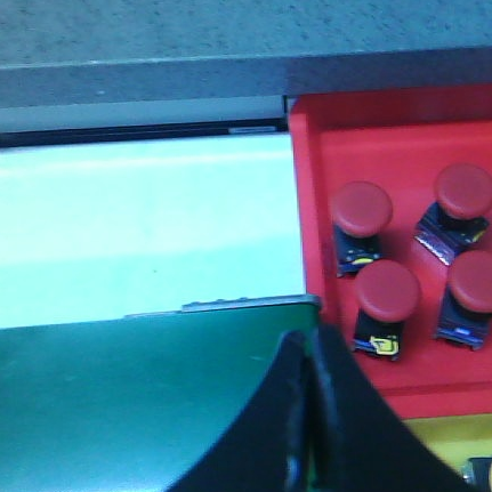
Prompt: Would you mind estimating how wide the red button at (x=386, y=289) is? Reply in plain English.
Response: 36 millimetres wide.

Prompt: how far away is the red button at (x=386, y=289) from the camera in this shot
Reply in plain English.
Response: I'd estimate 317 millimetres.

